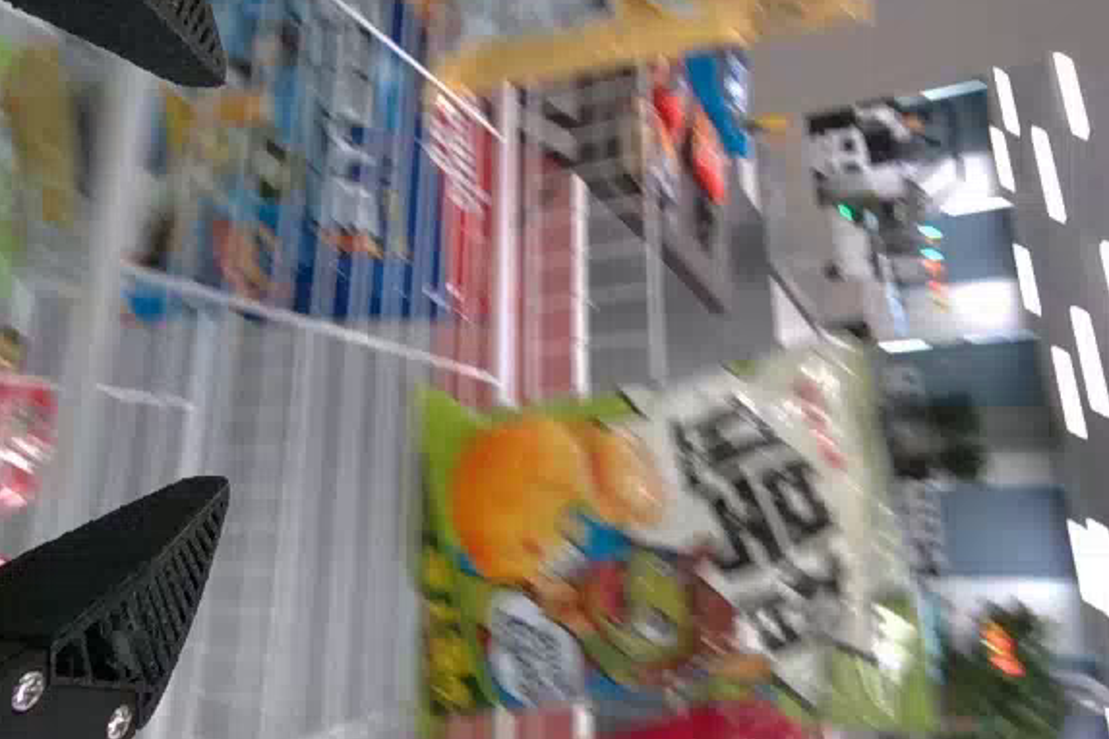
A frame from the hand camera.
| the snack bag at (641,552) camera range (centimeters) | 33.1 |
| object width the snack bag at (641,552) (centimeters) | 13.3 |
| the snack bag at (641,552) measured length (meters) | 0.211 |
